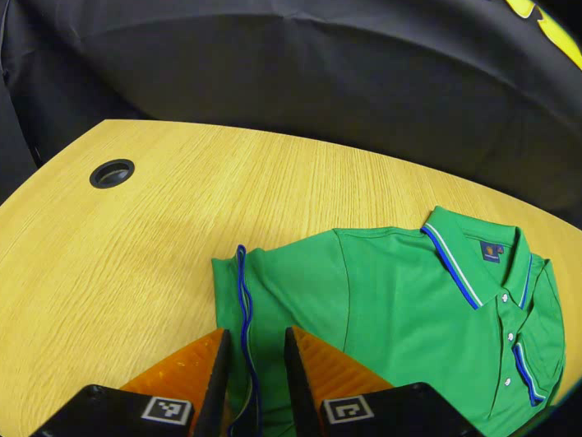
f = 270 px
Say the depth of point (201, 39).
23.8 cm

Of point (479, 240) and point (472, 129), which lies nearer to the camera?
Point (479, 240)

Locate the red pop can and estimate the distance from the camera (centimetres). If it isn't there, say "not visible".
not visible

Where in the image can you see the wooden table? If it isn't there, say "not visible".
(92, 279)

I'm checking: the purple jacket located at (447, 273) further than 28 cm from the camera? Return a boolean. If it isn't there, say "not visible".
not visible

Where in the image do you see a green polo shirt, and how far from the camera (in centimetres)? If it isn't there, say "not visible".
(395, 313), 16.6 cm

